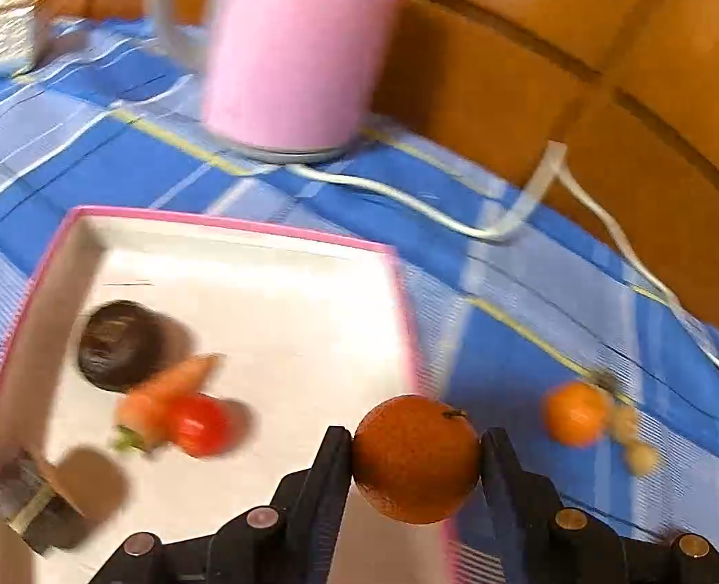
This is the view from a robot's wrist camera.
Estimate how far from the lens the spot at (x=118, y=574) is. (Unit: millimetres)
Somewhere near 54 mm.
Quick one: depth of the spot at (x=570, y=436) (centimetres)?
Somewhere near 22.1 cm.
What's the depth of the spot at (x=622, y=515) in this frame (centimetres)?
Maybe 20.9 cm.
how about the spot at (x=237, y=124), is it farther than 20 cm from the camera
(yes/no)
yes
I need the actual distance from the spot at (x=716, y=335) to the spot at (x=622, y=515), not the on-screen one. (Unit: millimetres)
Approximately 407 mm.
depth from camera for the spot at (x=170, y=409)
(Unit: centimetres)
The camera is 15.6 cm from the spot at (x=170, y=409).
